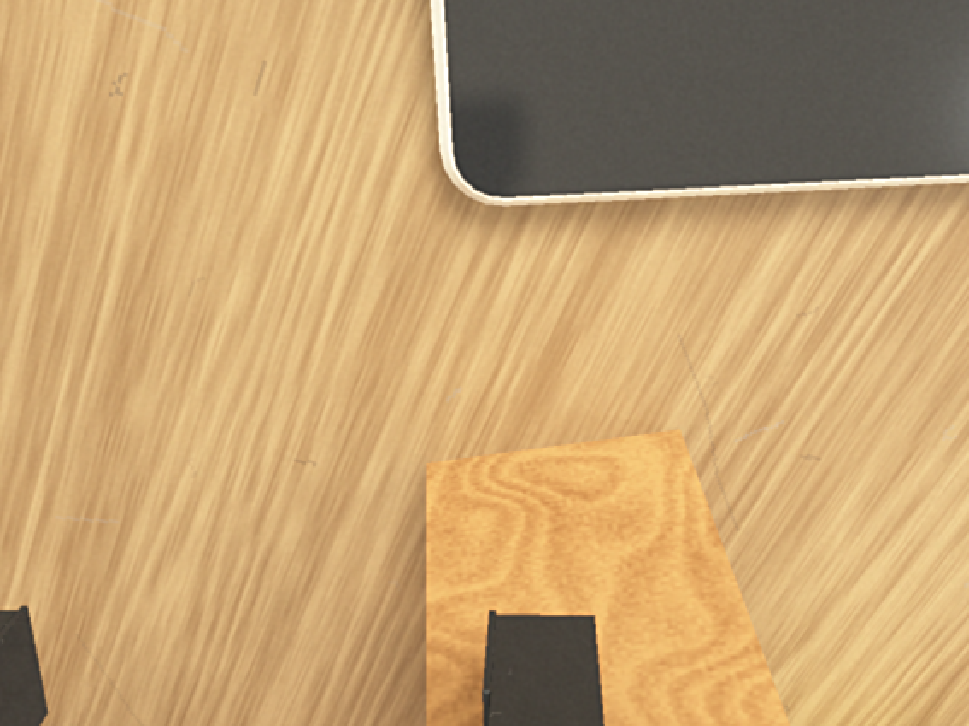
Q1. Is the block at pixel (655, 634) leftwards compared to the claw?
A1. No

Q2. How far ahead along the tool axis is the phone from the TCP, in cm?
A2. 5.6 cm

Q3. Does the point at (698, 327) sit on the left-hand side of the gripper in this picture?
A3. No

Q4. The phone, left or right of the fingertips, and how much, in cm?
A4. Right 7.6 cm

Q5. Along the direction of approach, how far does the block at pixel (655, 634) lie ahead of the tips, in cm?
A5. 2.0 cm

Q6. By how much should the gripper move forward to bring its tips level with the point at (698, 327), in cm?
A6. 7.3 cm

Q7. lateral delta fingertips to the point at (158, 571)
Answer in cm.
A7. Left 4.2 cm

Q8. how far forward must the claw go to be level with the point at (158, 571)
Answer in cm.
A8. 7.2 cm

